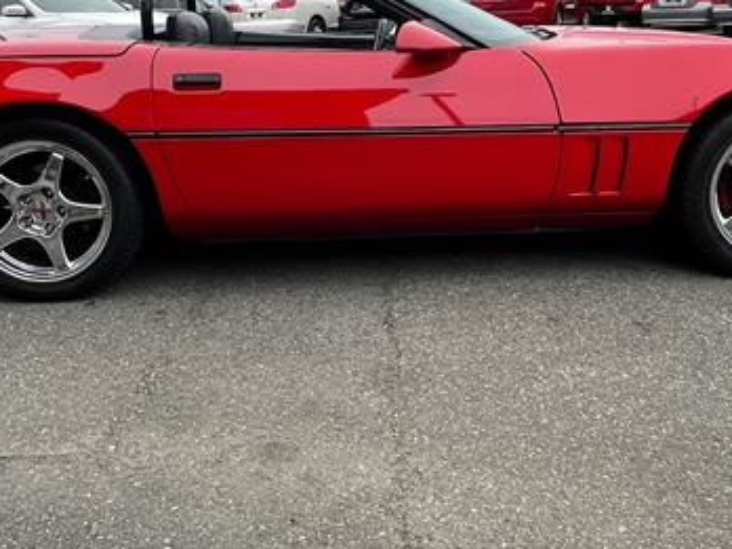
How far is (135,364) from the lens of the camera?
9.60 feet

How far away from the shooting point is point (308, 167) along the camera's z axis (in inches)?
129

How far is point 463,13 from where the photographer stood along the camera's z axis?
348 centimetres

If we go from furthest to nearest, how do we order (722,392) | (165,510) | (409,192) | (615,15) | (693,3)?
(615,15) → (693,3) → (409,192) → (722,392) → (165,510)

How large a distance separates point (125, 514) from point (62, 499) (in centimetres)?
17

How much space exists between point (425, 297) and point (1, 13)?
941 cm

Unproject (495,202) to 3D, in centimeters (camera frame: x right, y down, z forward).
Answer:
(46, -26, 336)

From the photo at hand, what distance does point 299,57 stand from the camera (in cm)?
331

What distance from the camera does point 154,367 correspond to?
2.90 meters

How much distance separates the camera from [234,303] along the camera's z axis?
3.41m

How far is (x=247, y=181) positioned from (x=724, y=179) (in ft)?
5.70

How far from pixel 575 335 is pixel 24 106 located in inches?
79.5

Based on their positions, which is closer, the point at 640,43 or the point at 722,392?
the point at 722,392

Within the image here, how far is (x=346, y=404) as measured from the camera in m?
2.62

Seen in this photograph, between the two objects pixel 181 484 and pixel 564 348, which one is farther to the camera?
pixel 564 348

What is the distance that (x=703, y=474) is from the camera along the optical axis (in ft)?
7.31

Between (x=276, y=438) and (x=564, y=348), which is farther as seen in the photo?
(x=564, y=348)

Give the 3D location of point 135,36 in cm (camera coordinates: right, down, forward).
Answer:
(-87, -90, 353)

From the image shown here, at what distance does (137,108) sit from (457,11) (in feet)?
4.02

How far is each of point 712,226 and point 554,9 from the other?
15.1 meters

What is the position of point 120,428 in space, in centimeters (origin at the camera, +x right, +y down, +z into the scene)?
(-64, 40, 253)

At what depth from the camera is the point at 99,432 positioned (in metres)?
2.52

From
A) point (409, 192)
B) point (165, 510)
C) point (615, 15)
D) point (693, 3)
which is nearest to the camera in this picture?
point (165, 510)
